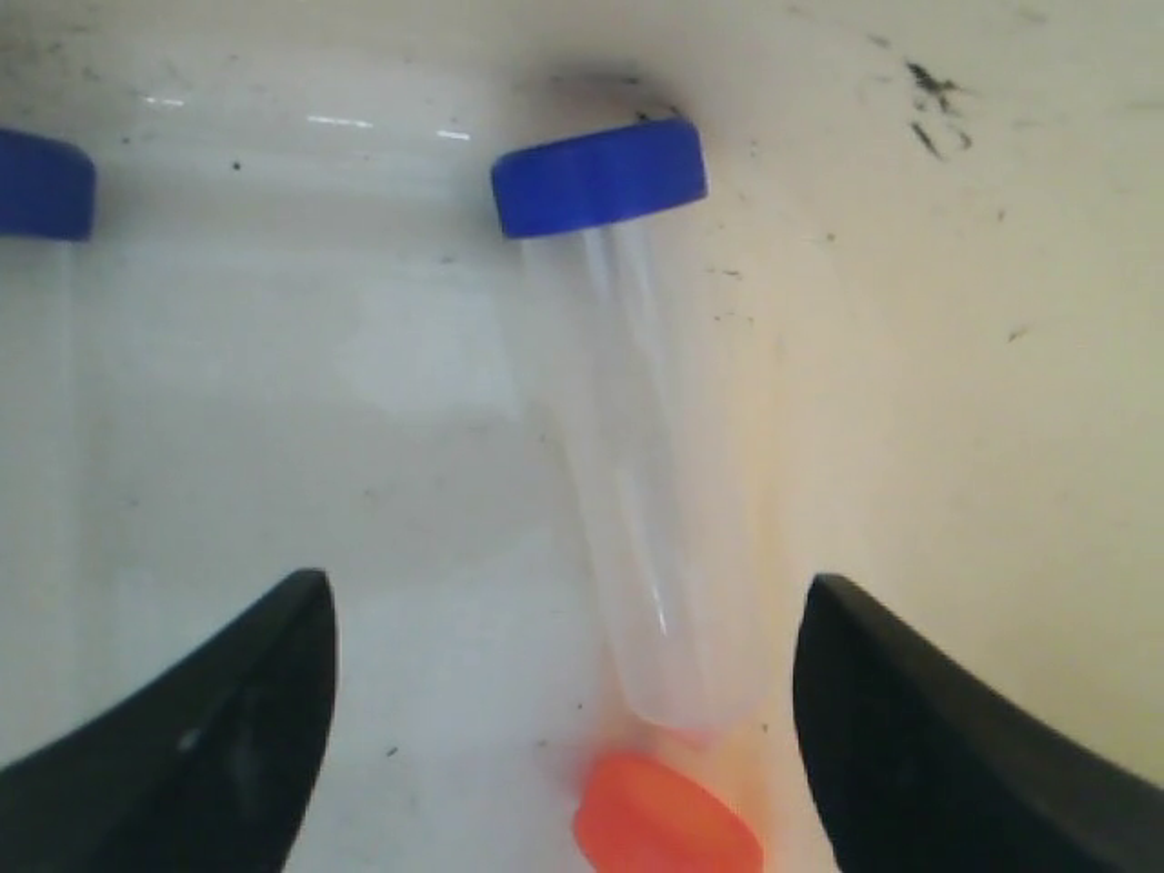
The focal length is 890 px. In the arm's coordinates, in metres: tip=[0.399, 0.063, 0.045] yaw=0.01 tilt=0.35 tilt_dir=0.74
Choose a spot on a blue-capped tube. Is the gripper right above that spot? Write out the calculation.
Blue-capped tube: pixel (628, 528)
Where the gripper would land: (507, 542)
Error right in the picture ≈ 0.023 m
Error up in the picture ≈ 0.002 m
Picture right, in the arm's axes = (cos(yaw), sin(yaw)) = (cos(0.01), sin(0.01)) = (1.000, 0.010)
Picture up, in the arm's axes = (-sin(yaw), cos(yaw)) = (-0.010, 1.000)
Move = error right · picture right + error up · picture up = 0.023 · (1.000, 0.010) + 0.002 · (-0.010, 1.000) = (0.023, 0.002) m
Target = tip + move = (0.399, 0.063) + (0.023, 0.002) = (0.422, 0.065) m
Distance to move = √(0.023² + 0.002²) = 0.023 m
Lined up (within 0.02 m)? 0.023 ≥ 0.02, so no
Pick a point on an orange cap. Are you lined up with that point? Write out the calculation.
Orange cap: pixel (662, 824)
Where the gripper would land: (507, 542)
Error right in the picture ≈ 0.025 m
Error up in the picture ≈ -0.046 m
Picture right, in the arm's axes = (cos(yaw), sin(yaw)) = (cos(0.01), sin(0.01)) = (1.000, 0.010)
Picture up, in the arm's axes = (-sin(yaw), cos(yaw)) = (-0.010, 1.000)
Move = error right · picture right + error up · picture up = 0.025 · (1.000, 0.010) + (-0.046) · (-0.010, 1.000) = (0.025, -0.046) m
Target = tip + move = (0.399, 0.063) + (0.025, -0.046) = (0.424, 0.017) m
Distance to move = √(0.025² + (-0.046)²) = 0.052 m
Lined up (within 0.02 m)? 0.052 ≥ 0.02, so no
